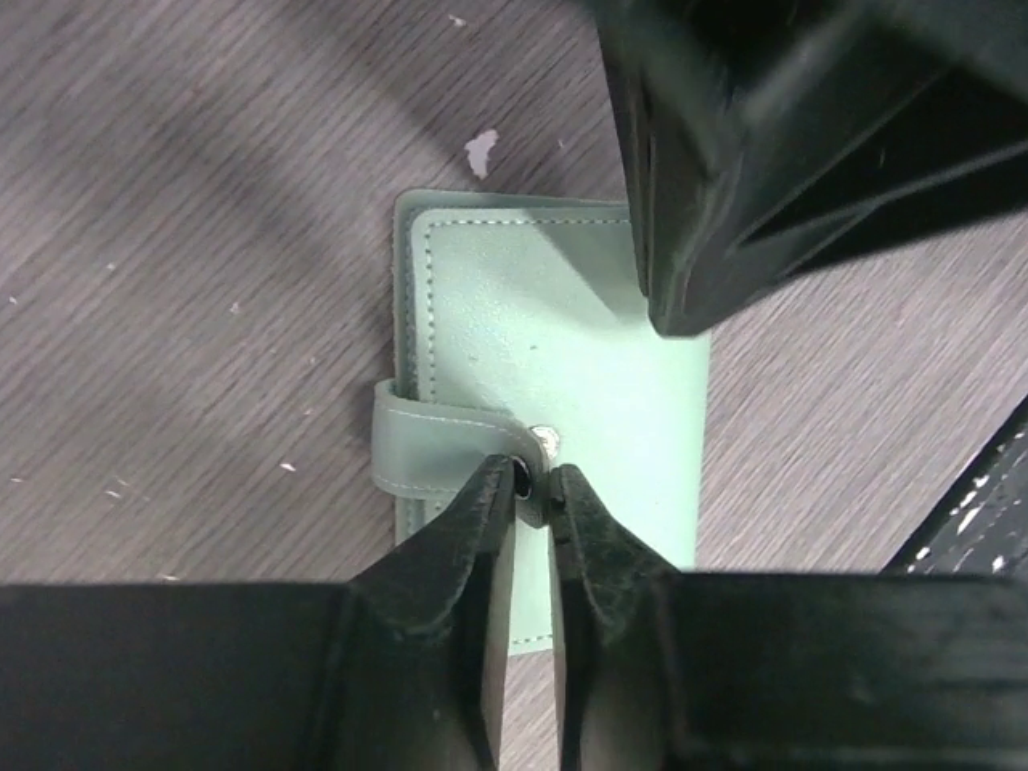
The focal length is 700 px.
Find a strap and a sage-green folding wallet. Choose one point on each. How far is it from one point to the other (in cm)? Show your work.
Strap: pixel (432, 440), depth ≈ 14.3 cm
Sage-green folding wallet: pixel (542, 378), depth ≈ 15.1 cm
Offset across the image ≈ 2.6 cm
Depth offset = 15.1 - 14.3 = 0.8 cm
Distance = √(offset across the image² + depth offset²) = √(2.6² + 0.8²) = 2.7 cm
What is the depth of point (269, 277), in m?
0.14
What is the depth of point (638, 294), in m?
0.15
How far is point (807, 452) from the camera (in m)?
0.21
